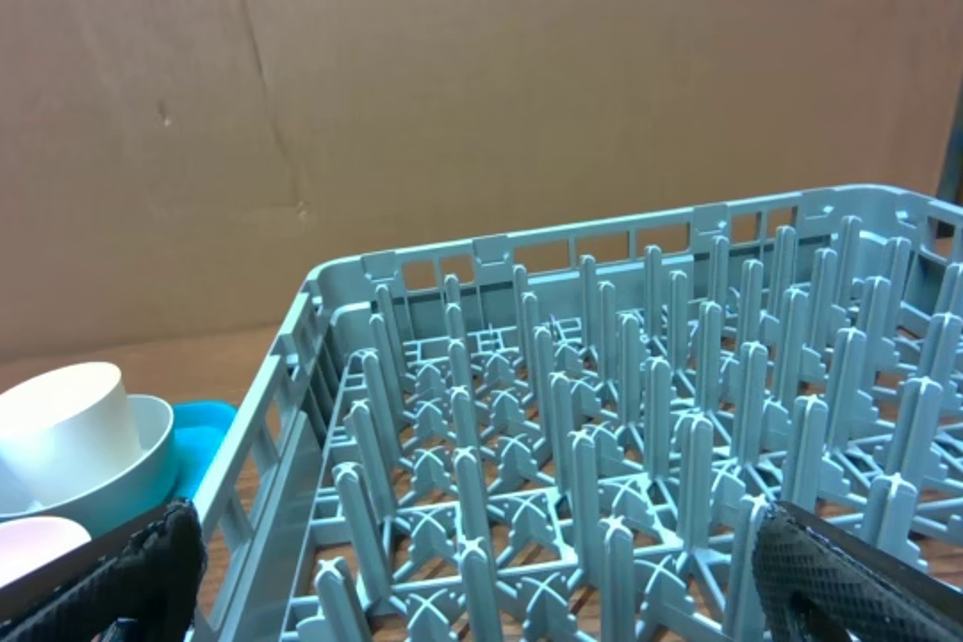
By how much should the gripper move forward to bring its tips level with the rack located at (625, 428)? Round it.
about 25 cm
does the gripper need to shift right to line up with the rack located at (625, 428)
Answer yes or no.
yes
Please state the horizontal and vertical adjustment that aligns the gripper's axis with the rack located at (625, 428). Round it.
10 cm to the right and 16 cm down
